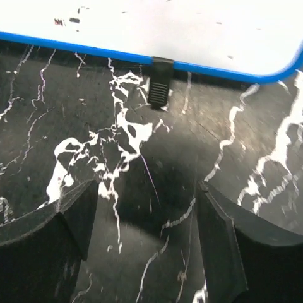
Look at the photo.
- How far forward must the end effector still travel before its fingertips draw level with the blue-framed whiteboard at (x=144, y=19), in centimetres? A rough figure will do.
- 7 centimetres in the pointing direction.
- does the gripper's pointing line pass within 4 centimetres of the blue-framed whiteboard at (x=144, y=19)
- no
